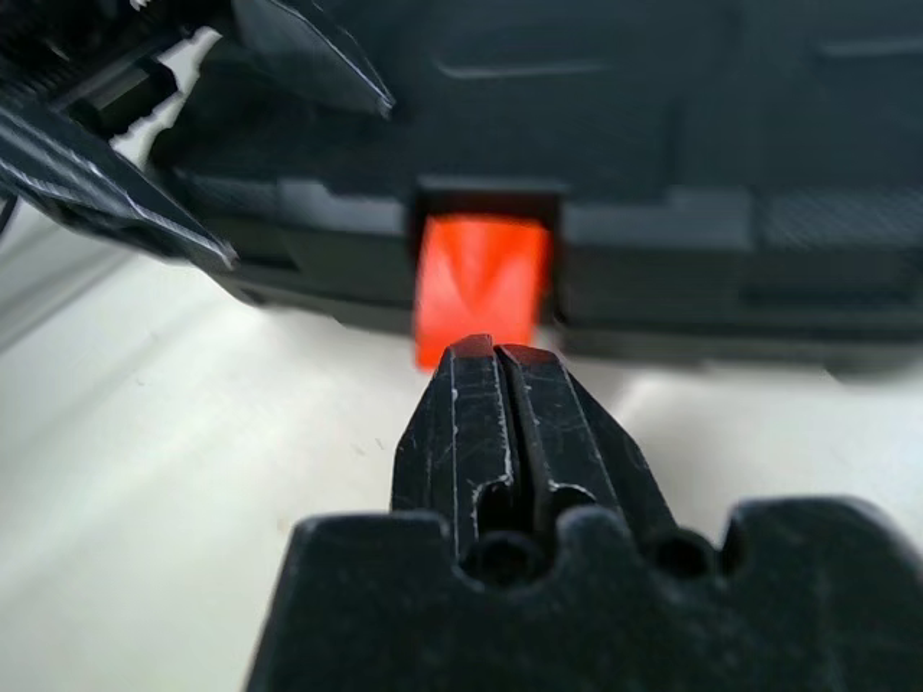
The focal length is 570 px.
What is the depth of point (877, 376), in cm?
14.3
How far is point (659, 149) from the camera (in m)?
0.123
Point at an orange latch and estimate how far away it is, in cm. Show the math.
Pixel: (482, 263)
Edges: (418, 286), (539, 301)
Apparent span = √((539 − 418)² + (301 − 286)²) = 122 px
Real span ≈ 2.8 cm
Depth = focal length × real span / apparent span = 570 × 2.8 / 122 = 13.1 cm
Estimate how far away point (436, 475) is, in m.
0.067
